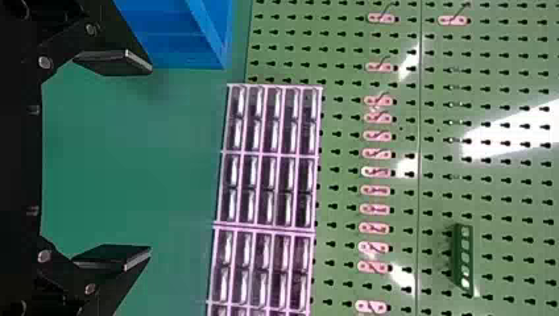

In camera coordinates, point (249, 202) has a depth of 637 mm.
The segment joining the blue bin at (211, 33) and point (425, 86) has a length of 712 mm.
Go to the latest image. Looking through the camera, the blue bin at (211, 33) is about 259 mm away.
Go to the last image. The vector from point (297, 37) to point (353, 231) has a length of 576 mm.
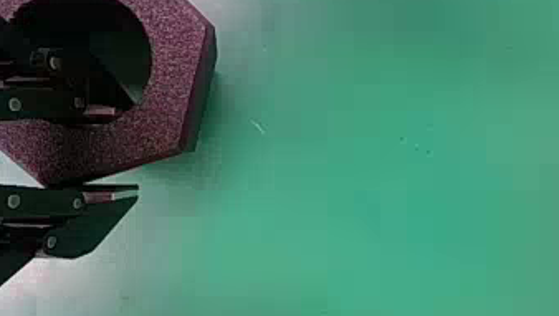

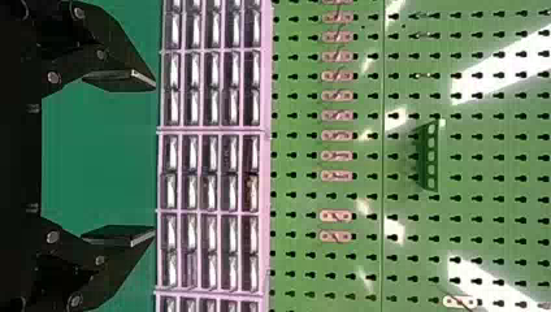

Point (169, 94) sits 580 mm from the camera.
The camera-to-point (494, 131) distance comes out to 670 mm.
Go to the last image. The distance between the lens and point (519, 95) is 672 mm.
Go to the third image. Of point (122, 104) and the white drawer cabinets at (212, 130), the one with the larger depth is the white drawer cabinets at (212, 130).
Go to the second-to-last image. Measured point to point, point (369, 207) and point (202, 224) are 135 mm apart.
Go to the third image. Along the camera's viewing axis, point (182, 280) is 572 mm out.
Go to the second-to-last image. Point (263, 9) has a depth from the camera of 282 mm.
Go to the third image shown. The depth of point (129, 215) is 504 mm.
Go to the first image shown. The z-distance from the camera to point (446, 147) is 765 mm.
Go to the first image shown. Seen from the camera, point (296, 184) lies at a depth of 628 mm.
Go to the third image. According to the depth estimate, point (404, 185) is 685 mm from the camera.
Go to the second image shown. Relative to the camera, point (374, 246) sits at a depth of 289 mm.
